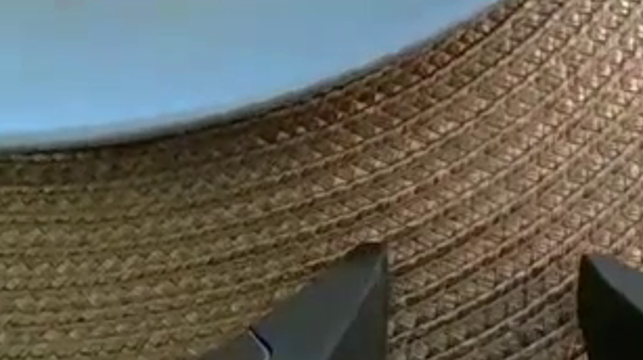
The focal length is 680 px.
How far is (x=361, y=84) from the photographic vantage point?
4.79 inches

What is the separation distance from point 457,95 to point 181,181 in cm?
5.0

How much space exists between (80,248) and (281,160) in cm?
3.6

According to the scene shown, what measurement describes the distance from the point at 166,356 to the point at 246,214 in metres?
0.03

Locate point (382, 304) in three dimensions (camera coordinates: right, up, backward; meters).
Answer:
(0.009, -0.018, -0.096)

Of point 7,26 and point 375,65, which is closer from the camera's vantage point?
point 375,65

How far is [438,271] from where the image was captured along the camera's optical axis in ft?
0.37

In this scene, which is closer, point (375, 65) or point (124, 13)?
point (375, 65)

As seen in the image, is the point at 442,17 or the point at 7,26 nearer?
the point at 442,17

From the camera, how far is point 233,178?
12.0 cm

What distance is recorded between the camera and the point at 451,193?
11.6 cm

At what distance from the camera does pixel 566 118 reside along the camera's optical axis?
0.12 metres

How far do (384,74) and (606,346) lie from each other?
6.0 centimetres

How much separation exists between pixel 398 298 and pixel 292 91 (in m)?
0.04

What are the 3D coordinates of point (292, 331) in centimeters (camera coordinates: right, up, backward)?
(-0.3, -1.6, -7.5)

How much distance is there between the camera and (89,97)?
113 millimetres

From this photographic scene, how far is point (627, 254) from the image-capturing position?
111 mm

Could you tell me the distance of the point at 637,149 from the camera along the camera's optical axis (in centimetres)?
11.4

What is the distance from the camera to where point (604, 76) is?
11.8 centimetres

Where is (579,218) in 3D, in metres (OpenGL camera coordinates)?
(0.045, -0.007, -0.113)

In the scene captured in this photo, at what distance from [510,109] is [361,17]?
0.03 metres
